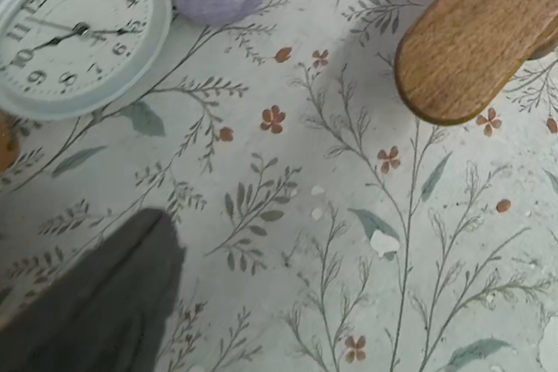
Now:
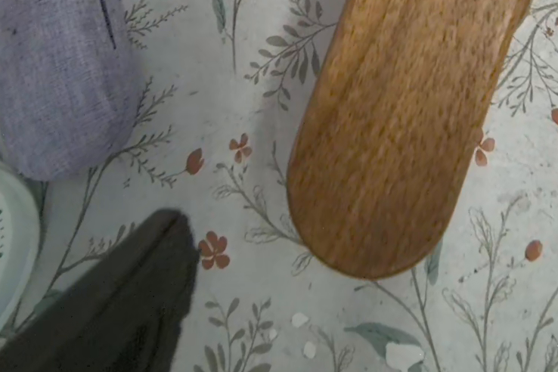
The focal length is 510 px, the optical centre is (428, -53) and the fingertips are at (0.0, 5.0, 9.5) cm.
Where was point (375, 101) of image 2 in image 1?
[468, 21]
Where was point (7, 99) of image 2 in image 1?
out of view
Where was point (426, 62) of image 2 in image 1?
[504, 13]
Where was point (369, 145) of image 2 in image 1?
[455, 43]
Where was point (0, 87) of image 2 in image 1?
out of view
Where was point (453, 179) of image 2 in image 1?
[495, 84]
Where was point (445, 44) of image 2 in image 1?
[518, 8]
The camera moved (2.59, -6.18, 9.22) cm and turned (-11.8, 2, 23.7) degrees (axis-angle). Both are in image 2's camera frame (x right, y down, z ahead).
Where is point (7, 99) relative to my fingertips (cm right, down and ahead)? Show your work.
Same point in image 1: out of view, so can't triangulate
Estimated depth ≈ 22.8 cm
Right of the camera ≈ -18.8 cm
Down from the camera ≈ 6.4 cm
Offset = (right, down, depth) - fingertips = (-18.8, 6.4, 22.8) - (0.0, 5.0, 9.5) = (-18.8, 1.4, 13.3) cm
Between the fingers? no
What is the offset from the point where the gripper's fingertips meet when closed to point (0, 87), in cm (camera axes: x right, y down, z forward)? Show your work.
Same point in image 1: out of view, so can't triangulate
Estimated depth ≈ 23.1 cm
Right of the camera ≈ -19.4 cm
Down from the camera ≈ 6.0 cm
Offset = (right, down, depth) - fingertips = (-19.4, 6.0, 23.1) - (0.0, 5.0, 9.5) = (-19.4, 1.0, 13.6) cm
Between the fingers? no
